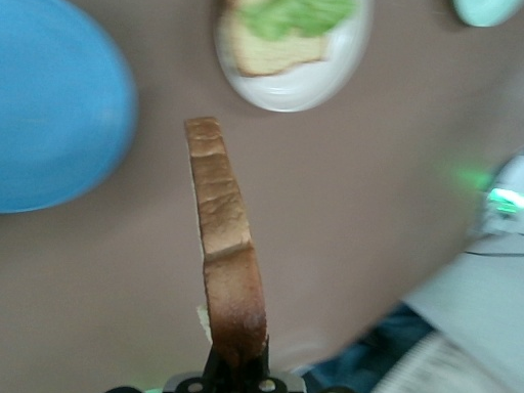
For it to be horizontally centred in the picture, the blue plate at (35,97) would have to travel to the right.
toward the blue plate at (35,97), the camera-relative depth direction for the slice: farther
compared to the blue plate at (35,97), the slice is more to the right in this shot.
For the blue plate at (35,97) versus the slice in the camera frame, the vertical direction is up.
